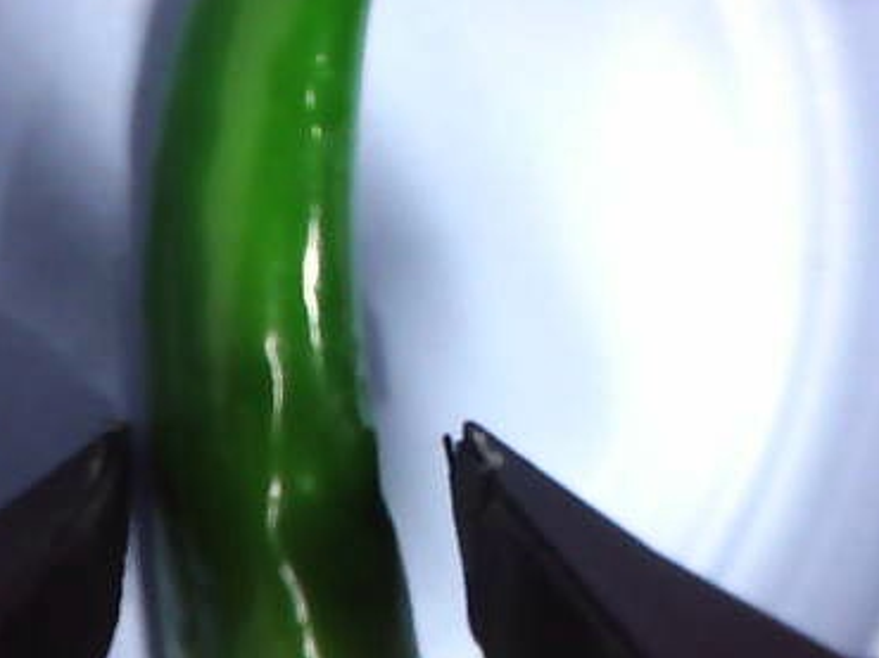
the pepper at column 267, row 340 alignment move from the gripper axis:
0.3 cm to the left and 1.9 cm up
